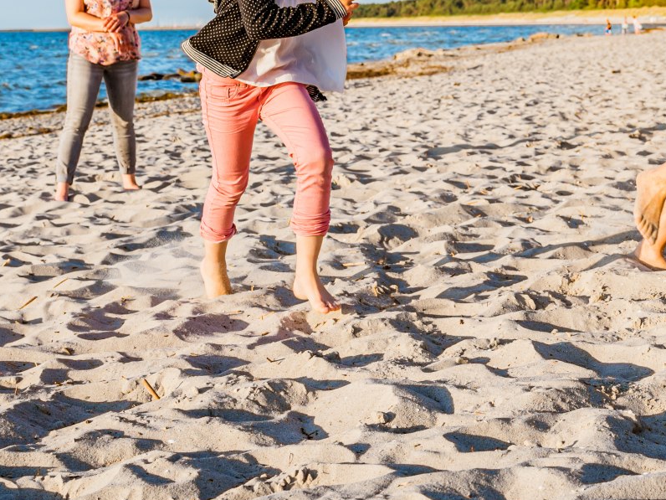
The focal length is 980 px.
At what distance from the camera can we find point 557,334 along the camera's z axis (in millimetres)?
3572

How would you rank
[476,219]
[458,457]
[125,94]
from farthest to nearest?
1. [125,94]
2. [476,219]
3. [458,457]

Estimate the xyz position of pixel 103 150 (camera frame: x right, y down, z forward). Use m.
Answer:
(-2.19, -0.98, 9.93)

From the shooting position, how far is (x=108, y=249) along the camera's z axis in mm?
5514

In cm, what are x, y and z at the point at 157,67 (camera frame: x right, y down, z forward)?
(-597, -634, 3487)

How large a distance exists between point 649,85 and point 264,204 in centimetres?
819

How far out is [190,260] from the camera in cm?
512

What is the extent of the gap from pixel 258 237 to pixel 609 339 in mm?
2433

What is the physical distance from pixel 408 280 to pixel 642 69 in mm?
13206

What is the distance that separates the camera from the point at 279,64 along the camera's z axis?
378cm

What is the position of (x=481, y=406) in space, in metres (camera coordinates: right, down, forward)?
(0.45, 0.48, 3.01)

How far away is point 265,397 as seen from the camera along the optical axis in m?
3.24

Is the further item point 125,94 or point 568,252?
point 125,94

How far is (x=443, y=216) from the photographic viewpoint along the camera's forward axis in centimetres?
554

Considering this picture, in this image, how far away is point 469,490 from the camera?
2454 millimetres

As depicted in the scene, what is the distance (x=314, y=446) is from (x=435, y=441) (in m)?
0.34

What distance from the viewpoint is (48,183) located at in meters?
7.88

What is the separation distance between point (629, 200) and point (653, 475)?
3500 millimetres

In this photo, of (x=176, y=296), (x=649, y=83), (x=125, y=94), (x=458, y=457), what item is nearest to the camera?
(x=458, y=457)

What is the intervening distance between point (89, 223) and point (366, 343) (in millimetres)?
3050

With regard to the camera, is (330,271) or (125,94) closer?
(330,271)

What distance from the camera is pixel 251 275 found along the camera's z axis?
4699mm
